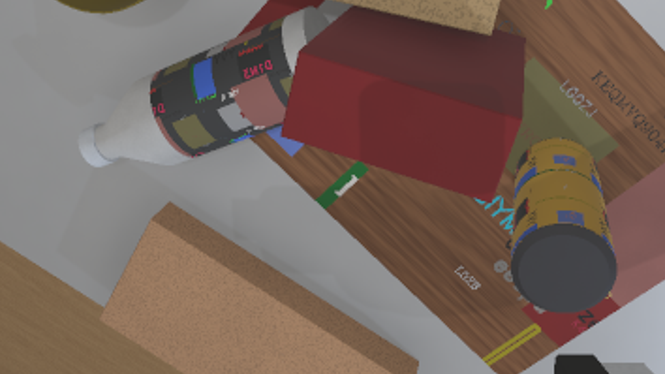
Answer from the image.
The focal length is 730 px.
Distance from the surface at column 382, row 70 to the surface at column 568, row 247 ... 132 millimeters
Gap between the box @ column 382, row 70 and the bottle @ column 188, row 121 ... 5 millimeters
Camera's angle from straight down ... 28 degrees
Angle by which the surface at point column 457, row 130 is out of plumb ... 90 degrees
